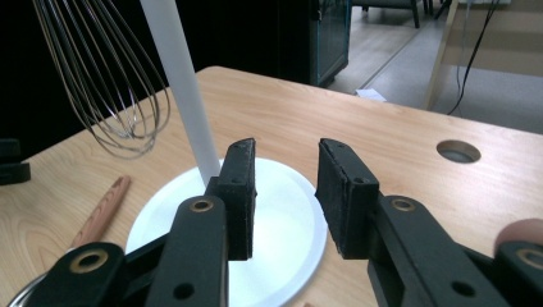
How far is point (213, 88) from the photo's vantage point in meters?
0.59

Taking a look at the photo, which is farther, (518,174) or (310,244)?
(518,174)

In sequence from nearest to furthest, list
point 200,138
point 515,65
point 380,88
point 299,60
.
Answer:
point 200,138, point 515,65, point 299,60, point 380,88

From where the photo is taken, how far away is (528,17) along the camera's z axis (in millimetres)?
1037

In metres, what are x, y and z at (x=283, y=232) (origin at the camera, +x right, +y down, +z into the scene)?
(0.014, 0.078, 0.279)

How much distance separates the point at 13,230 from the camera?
33.4cm

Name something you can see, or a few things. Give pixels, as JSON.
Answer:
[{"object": "whisk", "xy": [103, 77]}]

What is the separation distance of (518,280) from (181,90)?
18.8cm

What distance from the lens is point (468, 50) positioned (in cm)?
120.3

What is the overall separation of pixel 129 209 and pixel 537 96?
2.14 m

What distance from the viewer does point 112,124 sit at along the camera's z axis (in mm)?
518

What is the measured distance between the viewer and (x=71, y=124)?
1098 millimetres

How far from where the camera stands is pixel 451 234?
0.877ft

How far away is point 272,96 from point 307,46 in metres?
1.07

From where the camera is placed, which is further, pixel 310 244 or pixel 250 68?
pixel 250 68

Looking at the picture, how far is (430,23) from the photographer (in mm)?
2744

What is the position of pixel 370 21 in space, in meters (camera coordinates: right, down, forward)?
(1.105, -1.462, 3.029)

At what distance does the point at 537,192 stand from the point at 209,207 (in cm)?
37.4
